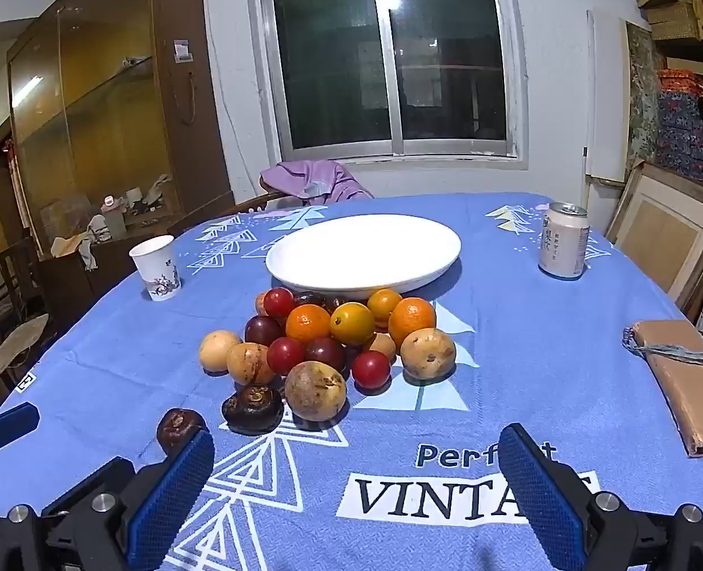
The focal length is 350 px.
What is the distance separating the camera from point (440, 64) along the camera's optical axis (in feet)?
4.422

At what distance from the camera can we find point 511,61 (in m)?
1.240

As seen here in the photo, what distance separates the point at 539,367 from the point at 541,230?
36.7cm

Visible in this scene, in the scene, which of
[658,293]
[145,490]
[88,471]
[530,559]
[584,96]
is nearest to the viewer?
[145,490]

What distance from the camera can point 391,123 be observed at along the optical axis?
150.2 centimetres

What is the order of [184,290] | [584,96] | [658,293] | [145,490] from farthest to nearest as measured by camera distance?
[584,96] → [184,290] → [658,293] → [145,490]

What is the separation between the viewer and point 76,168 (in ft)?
4.531

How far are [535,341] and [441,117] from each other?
4.782 feet

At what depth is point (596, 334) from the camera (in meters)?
0.295

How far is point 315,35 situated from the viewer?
4.515ft

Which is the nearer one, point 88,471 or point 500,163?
point 88,471

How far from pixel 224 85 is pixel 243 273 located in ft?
4.436

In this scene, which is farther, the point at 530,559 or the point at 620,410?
the point at 620,410

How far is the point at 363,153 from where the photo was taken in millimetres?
1608

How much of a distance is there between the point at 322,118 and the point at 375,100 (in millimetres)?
274

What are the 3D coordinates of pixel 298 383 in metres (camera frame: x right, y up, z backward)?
(-0.038, -0.068, -0.238)

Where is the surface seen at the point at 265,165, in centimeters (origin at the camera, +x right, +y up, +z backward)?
(-40.5, 57.9, -157.8)

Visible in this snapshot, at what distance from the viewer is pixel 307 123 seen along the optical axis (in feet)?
5.277

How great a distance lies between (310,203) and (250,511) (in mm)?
1220

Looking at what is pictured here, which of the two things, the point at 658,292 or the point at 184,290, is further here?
the point at 184,290

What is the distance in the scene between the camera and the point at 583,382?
244 mm

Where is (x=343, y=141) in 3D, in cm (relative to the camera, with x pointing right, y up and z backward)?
(-4.2, 70.4, -162.1)

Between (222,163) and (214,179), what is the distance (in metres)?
0.112
